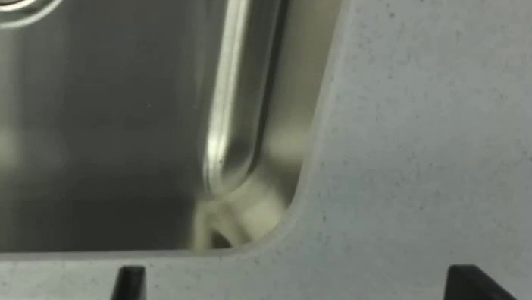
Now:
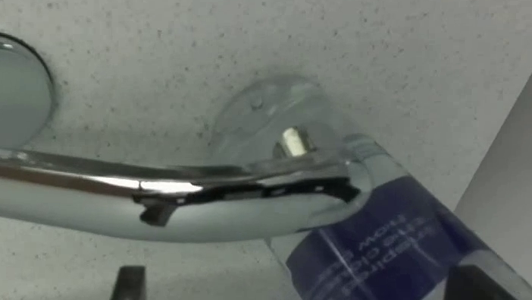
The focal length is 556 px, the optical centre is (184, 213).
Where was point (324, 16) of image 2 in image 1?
[386, 283]
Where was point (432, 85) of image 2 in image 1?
out of view
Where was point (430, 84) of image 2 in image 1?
out of view
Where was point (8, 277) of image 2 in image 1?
out of view
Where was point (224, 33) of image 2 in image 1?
[309, 297]
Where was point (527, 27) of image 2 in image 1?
out of view
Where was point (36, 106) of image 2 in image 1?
out of view
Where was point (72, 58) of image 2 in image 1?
out of view
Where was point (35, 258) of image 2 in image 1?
out of view
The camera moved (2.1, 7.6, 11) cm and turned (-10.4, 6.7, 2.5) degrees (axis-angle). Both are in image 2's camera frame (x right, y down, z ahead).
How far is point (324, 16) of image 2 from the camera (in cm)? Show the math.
Match in image 1: (386, 283)
Lens distortion: small
Without the rotation = (386, 283) rotated by (10.4, -6.7, -2.5) degrees = (315, 174)
Shift in y = 174 - 16 = 158 px
Pixels from centre = 174 - 213 = -39 px
Depth = (focal length * move down - pixels from centre * move ahead) / shift = (556 * 7.6 - (-39) * 11) / 158 = (4225.6 - (-429)) / 158 = 4654.6 / 158 = 29.5 cm
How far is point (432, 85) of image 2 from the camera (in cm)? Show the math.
Match in image 1: out of view, so can't triangulate
Depth by eye ≈ 34.8 cm
